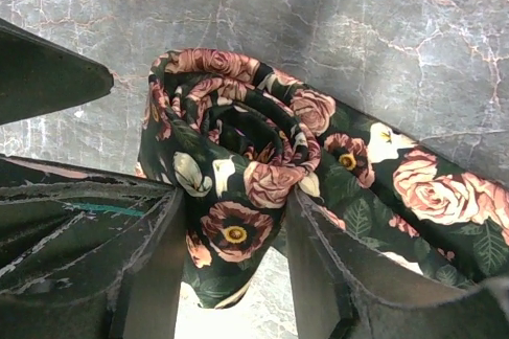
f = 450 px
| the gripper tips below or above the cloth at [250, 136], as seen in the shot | below |
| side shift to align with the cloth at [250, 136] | 0.5 cm right |
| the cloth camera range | 17.1 cm |
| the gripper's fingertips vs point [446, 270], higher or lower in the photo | higher |
